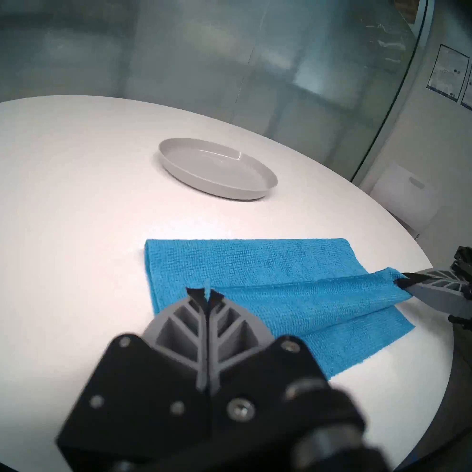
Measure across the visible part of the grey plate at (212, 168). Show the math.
Actual span ≈ 17.8 cm
Edge pixels: (160, 152), (274, 187)
Apparent span = √((274 - 160)² + (187 - 152)²) = 119 px
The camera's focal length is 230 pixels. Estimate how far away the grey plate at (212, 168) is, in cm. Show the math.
Depth = focal length · actual span / apparent span = 230 · 17.8 / 119 = 34.4 cm
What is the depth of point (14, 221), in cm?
16.2
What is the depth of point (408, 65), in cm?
123.9
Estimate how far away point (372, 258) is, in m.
0.281
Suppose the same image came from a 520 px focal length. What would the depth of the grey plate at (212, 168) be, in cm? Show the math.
Depth = focal length · actual span / apparent span = 520 · 17.8 / 119 = 77.8 cm
